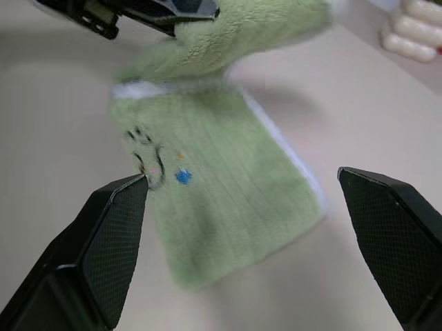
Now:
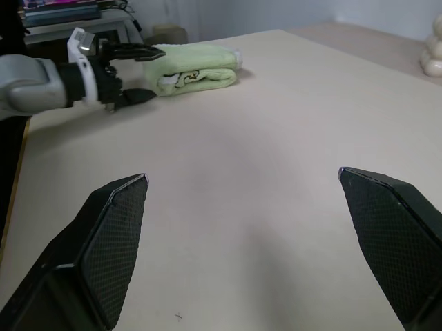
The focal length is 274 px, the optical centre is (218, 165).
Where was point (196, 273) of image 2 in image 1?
hidden
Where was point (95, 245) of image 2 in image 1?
on the gripper
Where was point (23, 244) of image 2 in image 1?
out of view
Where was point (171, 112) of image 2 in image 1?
hidden
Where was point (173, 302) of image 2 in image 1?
hidden
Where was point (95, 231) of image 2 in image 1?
on the gripper
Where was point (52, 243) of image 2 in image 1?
on the gripper
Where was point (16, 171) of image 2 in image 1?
out of view
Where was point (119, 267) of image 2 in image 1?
on the gripper
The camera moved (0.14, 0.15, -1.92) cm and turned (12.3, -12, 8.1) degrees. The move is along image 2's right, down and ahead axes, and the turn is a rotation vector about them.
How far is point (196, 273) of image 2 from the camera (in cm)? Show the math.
Same point in image 1: hidden, so can't triangulate
Depth ≈ 19.4 cm
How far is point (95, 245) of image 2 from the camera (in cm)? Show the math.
Same point in image 1: it moves with the camera, so can't triangulate
Depth ≈ 6.0 cm
